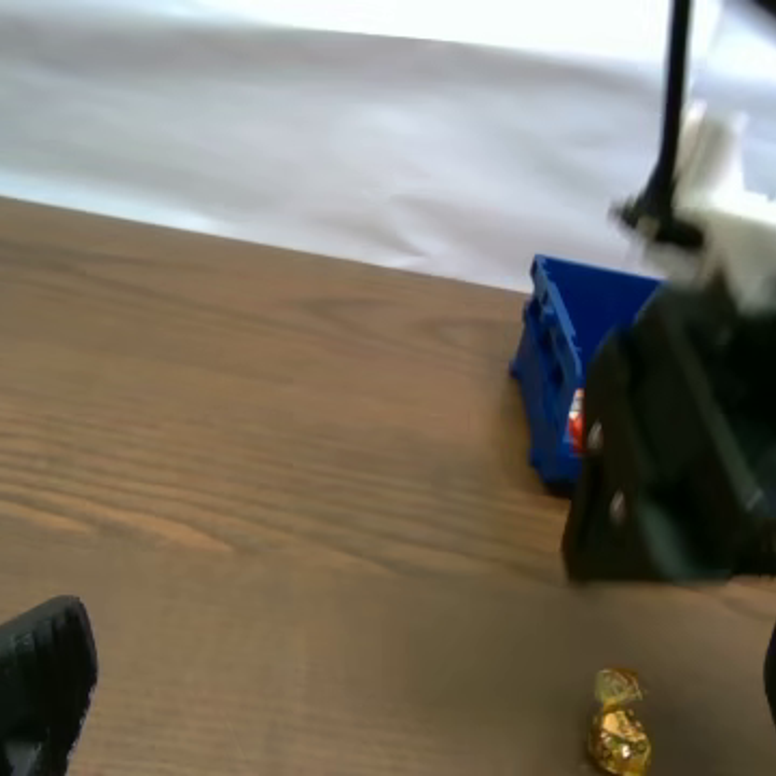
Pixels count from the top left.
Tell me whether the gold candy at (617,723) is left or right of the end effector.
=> Right.
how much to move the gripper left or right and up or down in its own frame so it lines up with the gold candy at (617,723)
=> 3 inches right, 6 inches down.
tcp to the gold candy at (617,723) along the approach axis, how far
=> 4 inches.
